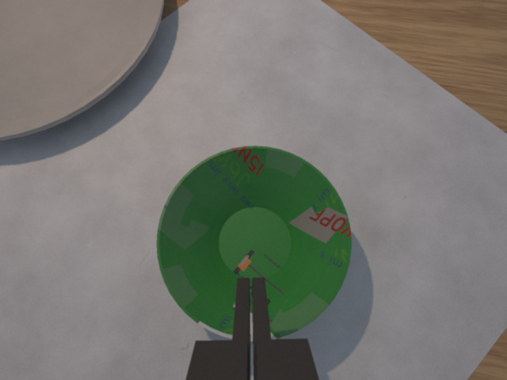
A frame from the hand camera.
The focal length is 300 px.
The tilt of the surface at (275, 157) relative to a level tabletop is 49°.
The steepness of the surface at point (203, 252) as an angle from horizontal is 48°.
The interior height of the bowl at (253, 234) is 3.5 cm.
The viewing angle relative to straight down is 18°.
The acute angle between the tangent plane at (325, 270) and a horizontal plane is 48°.
